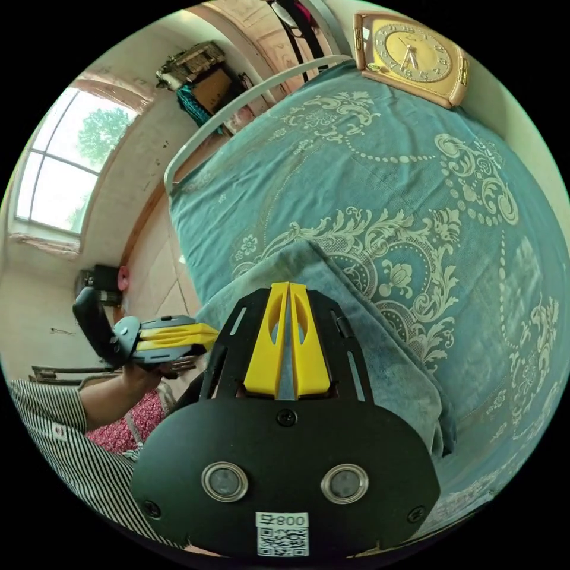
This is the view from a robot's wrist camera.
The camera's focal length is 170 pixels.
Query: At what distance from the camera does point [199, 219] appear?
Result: 417 mm
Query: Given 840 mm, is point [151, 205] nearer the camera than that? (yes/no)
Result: no
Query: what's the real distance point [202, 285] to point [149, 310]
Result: 2106 mm
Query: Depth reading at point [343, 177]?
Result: 268 mm
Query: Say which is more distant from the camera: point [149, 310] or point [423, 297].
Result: point [149, 310]
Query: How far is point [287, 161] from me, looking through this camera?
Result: 324 mm
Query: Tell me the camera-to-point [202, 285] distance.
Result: 376 mm
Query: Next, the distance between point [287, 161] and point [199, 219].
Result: 285 mm
